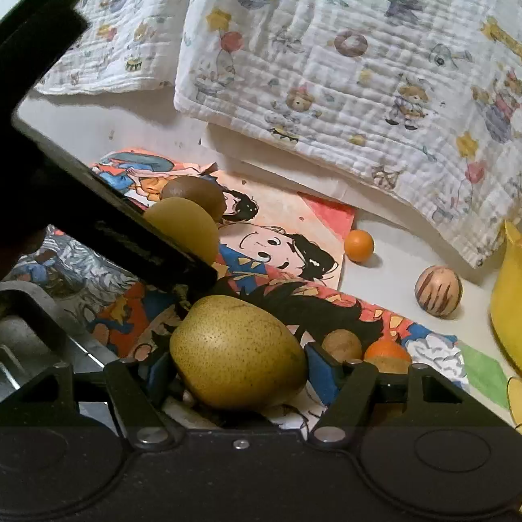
<question>Please work out how wide the yellow fruit @ (234, 354) is.</question>
<answer>My estimate is 2.2 inches.</answer>
